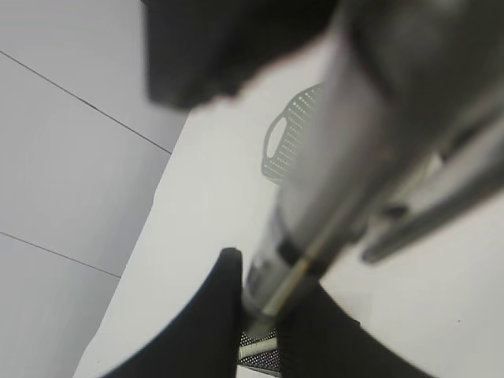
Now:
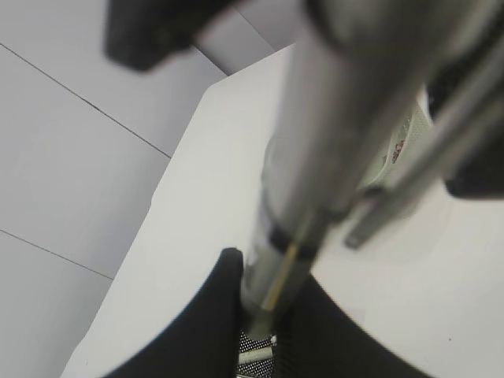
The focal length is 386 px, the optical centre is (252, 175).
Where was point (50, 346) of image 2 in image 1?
[60, 346]
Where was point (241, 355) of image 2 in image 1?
[246, 347]
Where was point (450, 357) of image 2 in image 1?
[456, 340]
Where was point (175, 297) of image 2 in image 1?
[181, 292]
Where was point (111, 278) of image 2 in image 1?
[118, 276]
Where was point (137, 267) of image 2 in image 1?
[142, 264]
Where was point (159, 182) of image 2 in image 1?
[161, 179]
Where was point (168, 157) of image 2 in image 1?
[169, 152]
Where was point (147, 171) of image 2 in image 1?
[148, 168]
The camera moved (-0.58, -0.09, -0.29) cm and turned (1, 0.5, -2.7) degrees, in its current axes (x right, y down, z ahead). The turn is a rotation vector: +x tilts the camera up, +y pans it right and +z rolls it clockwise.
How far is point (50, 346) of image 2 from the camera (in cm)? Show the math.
In image 1: (60, 346)
Lens distortion: small
Without the rotation = (60, 346) rotated by (-1, -0.5, 2.7) degrees = (46, 345)
Parallax in x = 46 - 50 = -4 px, too small to triangulate
Depth ≈ 85.6 cm
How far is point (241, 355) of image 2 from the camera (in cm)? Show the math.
In image 1: (246, 347)
Lens distortion: small
Without the rotation = (246, 347) rotated by (-1, -0.5, 2.7) degrees = (234, 355)
Parallax in x = 234 - 241 = -7 px, too small to triangulate
Depth ≈ 37.2 cm
